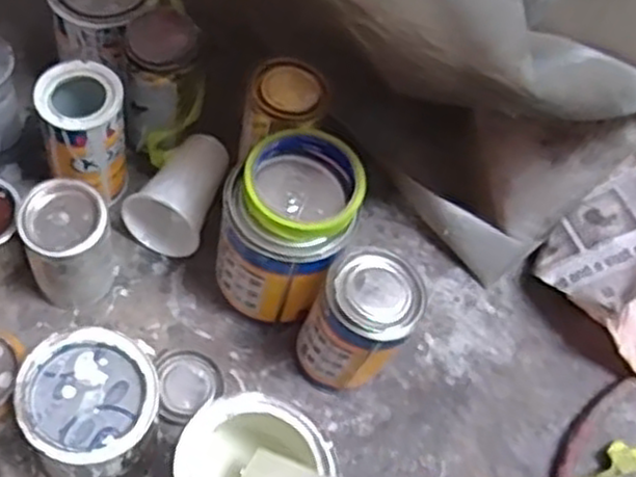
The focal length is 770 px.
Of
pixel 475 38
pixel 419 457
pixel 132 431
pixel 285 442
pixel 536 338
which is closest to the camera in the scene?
pixel 475 38

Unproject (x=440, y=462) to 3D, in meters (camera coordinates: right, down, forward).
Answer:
(0.098, 0.189, 0.674)

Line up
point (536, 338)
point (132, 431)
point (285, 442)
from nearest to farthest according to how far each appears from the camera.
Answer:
point (132, 431), point (285, 442), point (536, 338)

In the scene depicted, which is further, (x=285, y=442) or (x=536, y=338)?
(x=536, y=338)

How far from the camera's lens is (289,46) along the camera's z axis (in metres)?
0.842

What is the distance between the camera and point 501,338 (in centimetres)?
74.6

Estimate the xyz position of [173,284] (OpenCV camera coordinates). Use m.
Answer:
(-0.136, 0.043, 0.702)

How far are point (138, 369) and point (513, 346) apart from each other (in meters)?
0.363

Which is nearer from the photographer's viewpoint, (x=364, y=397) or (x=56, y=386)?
(x=56, y=386)

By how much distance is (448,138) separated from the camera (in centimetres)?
81.5

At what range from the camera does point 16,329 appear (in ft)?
2.159

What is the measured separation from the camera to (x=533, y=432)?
70.7 cm

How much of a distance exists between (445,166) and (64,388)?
46.2cm

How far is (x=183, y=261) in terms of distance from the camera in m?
0.712

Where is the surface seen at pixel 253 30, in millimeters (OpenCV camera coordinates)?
(-74, -229, 848)

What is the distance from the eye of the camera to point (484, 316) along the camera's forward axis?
75.5 cm

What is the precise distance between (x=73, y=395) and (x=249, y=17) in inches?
19.51

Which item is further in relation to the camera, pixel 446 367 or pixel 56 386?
pixel 446 367

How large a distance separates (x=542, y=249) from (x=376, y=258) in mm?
242

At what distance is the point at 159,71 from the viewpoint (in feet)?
2.163

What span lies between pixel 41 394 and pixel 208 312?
0.205 metres

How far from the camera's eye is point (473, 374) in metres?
0.719

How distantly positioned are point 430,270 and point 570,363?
0.143m
